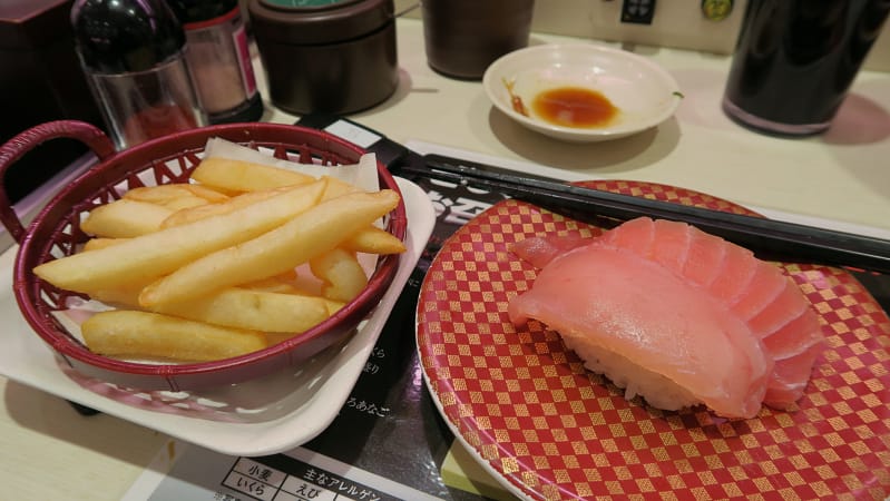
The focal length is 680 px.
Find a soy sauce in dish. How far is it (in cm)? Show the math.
Position in the image: (574, 107)
Edge pixels: (531, 102), (617, 111)
Size in the image = sqrt((617 - 531)**2 + (111 - 102)**2) = 86 px
True size ~ 4.5 cm
Depth = focal length * true size / size in the image = 680 * 4.5 / 86 = 35.6 cm
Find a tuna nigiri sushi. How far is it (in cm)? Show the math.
Position in the image: (675, 315)
Edge pixels: (515, 251), (813, 360)
Size in the image = sqrt((813 - 515)**2 + (360 - 251)**2) = 317 px
True size ~ 9.6 cm
Depth = focal length * true size / size in the image = 680 * 9.6 / 317 = 20.6 cm
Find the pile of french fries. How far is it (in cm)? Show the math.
Position in the image: (221, 261)
Edge pixels: (40, 277), (394, 207)
Size in the image = sqrt((394 - 40)**2 + (277 - 207)**2) = 361 px
True size ~ 10.0 cm
Depth = focal length * true size / size in the image = 680 * 10.0 / 361 = 18.8 cm
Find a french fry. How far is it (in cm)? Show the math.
Position in the image: (174, 245)
Edge pixels: (47, 281), (321, 194)
Size in the image = sqrt((321 - 47)**2 + (281 - 194)**2) = 287 px
True size ~ 8.0 cm
Depth = focal length * true size / size in the image = 680 * 8.0 / 287 = 19.0 cm
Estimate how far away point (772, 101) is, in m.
0.331
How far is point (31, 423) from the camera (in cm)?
21.5
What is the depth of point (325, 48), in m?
0.330
